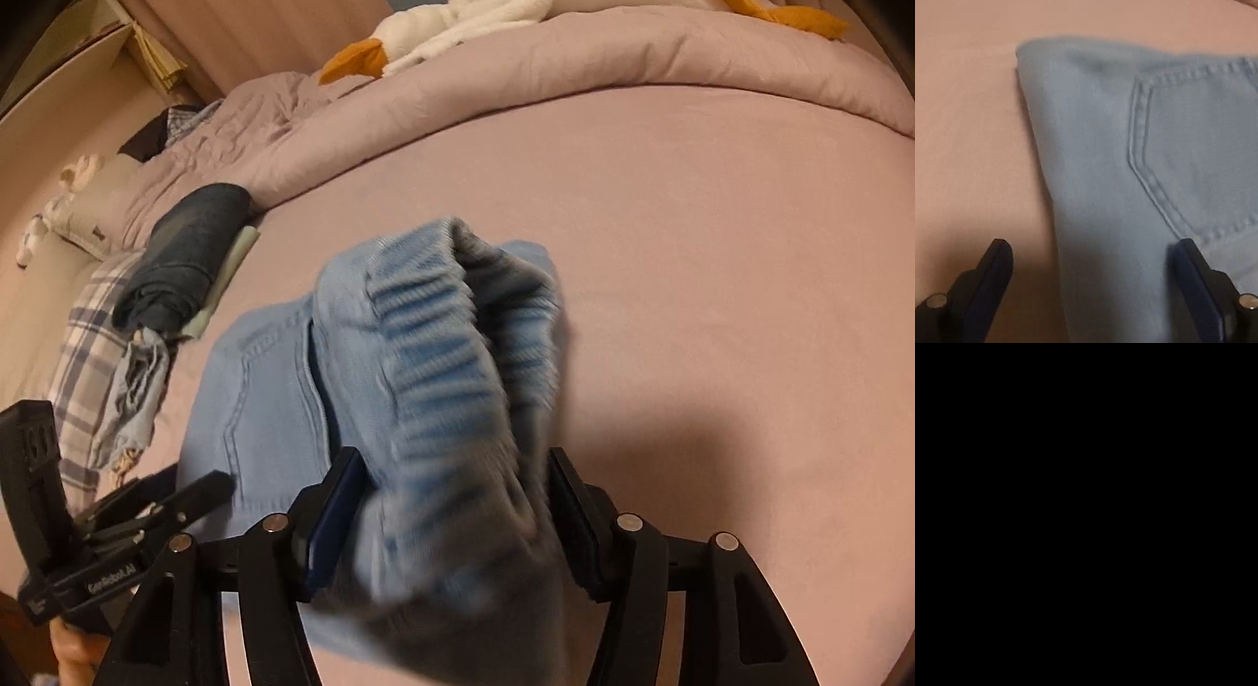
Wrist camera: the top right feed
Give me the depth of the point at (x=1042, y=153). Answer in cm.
About 13.3 cm from the camera.
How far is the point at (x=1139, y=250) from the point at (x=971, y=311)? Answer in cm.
About 7.0 cm, straight-line.
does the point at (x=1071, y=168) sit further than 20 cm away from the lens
Nope.
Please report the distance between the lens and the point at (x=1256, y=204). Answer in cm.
Its depth is about 12.9 cm.
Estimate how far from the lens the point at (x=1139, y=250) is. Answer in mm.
Close to 112 mm.
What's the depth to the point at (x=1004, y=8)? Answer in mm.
It's 223 mm away.
